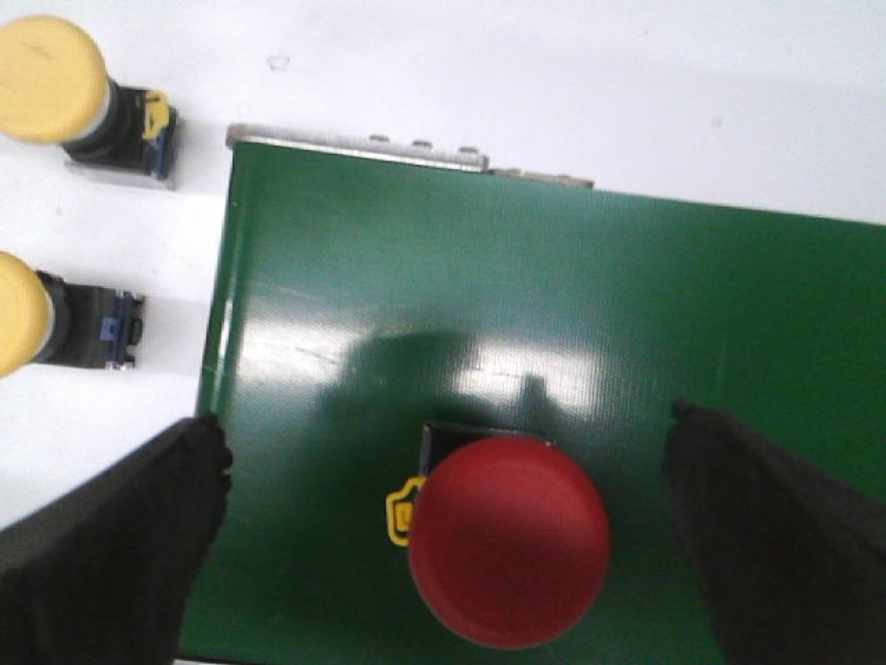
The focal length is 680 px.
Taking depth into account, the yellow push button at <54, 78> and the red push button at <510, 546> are 18.3cm apart.
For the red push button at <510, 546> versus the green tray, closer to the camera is the red push button.
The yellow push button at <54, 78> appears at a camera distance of 20.1cm.
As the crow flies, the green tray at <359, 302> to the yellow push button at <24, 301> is 9.5cm.
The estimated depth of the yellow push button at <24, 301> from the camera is 19.5cm.
